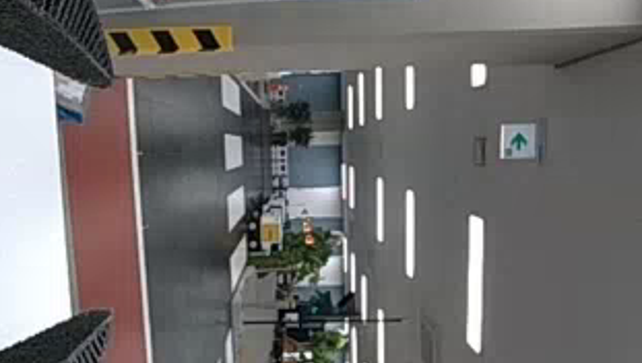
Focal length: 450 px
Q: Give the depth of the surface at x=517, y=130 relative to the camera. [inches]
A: 118.1 in
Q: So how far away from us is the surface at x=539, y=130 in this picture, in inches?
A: 118.3 in
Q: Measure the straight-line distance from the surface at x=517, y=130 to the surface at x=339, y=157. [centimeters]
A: 818.6 cm
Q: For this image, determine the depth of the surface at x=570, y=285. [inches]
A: 108.3 in
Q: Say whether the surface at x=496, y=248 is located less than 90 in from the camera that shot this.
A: No
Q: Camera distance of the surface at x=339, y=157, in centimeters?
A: 1114.0 cm
